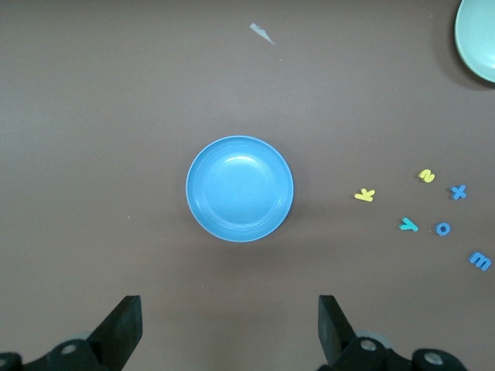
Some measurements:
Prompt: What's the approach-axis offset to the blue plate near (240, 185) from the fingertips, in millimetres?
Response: 406

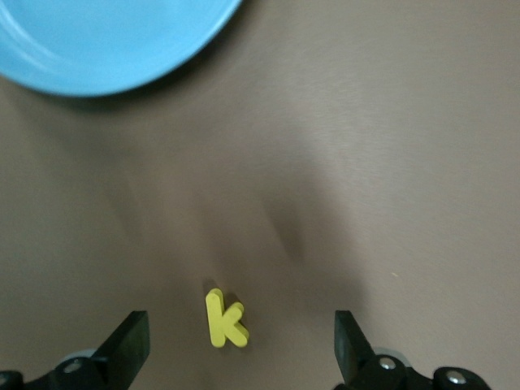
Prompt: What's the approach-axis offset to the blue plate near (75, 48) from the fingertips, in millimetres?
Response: 22

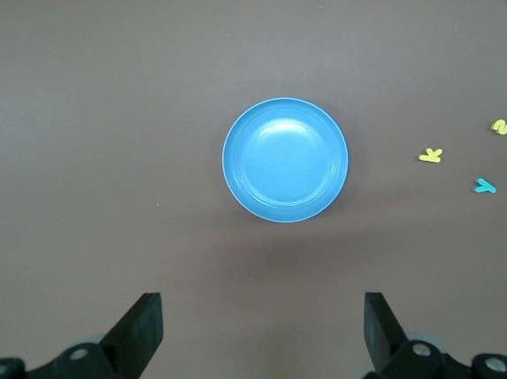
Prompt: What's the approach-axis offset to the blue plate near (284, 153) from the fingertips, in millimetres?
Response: 395

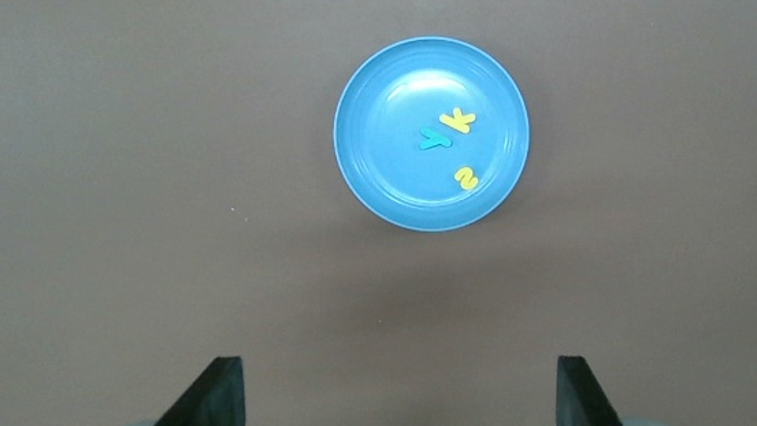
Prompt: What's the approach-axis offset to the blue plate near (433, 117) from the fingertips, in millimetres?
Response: 395

